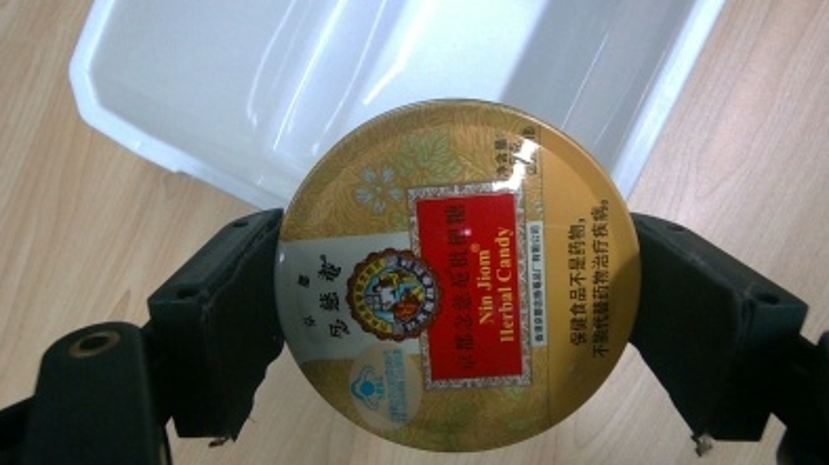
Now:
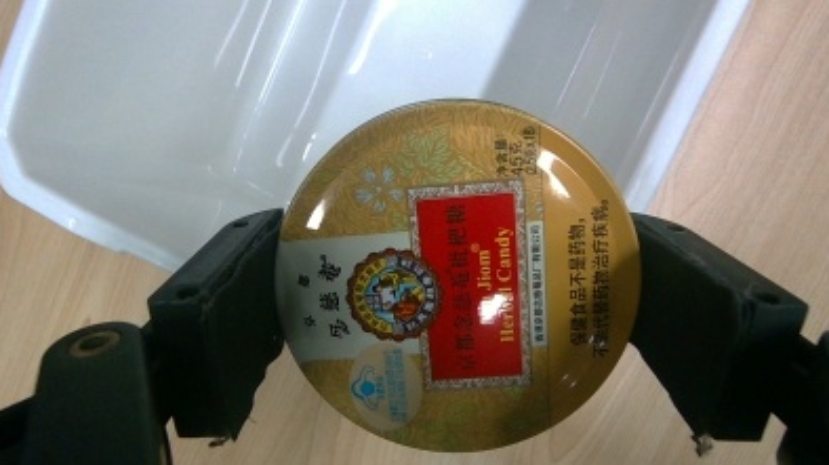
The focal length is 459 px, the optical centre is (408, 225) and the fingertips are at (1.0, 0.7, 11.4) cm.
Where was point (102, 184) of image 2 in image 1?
[163, 128]
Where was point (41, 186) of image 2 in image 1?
[113, 114]
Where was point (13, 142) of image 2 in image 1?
[94, 76]
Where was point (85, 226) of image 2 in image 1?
[149, 149]
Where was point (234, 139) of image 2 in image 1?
[274, 124]
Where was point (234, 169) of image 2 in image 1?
[274, 149]
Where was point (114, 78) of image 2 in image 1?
[180, 41]
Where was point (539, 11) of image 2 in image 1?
[560, 10]
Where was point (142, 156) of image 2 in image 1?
[197, 119]
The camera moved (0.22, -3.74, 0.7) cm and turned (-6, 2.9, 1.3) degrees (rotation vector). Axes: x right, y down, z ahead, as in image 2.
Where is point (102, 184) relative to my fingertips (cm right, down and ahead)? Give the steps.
Same point in image 1: (163, 128)
Lens distortion: small
Without the rotation = (163, 128) rotated by (6, -2.9, -1.3) degrees = (122, 79)
Shift in y = 79 - 184 = -105 px
Pixels from centre = 79 - 225 = -146 px
Depth = (focal length × move down - pixels from centre × move ahead) / shift = (459 × (-3.74) - (-146) × 0.7) / (-105) = (-1716.66 - (-102.2)) / (-105) = -1614.46 / (-105) = 15.4 cm
Right of the camera = (x - centre x) × depth / focal length = (102 - 408) × 15.4 / 459 = -10.3 cm
Down from the camera = (y - centre y) × depth / focal length = (184 - 225) × 15.4 / 459 = -1.4 cm
From the fingertips = (right, down, depth) - fingertips = (-10.3, -1.4, 15.4) - (1.0, 0.7, 11.4) = (-11.3, -2.1, 4.0) cm
If I closed now, would that point be between the fingertips? no
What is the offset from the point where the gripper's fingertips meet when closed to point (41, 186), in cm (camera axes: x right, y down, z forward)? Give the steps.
Same point in image 1: (113, 114)
Lens distortion: small
Without the rotation = (113, 114) rotated by (6, -2.9, -1.3) degrees = (66, 64)
Shift in y = 64 - 186 = -122 px
Pixels from centre = 64 - 225 = -161 px
Depth = (focal length × move down - pixels from centre × move ahead) / shift = (459 × (-3.74) - (-161) × 0.7) / (-122) = (-1716.66 - (-112.7)) / (-122) = -1603.96 / (-122) = 13.1 cm
Right of the camera ≈ -10.6 cm
Down from the camera ≈ -1.2 cm
From the fingertips = (right, down, depth) - fingertips = (-10.6, -1.2, 13.1) - (1.0, 0.7, 11.4) = (-11.6, -1.9, 1.7) cm
If I closed now, would that point be between the fingertips? no
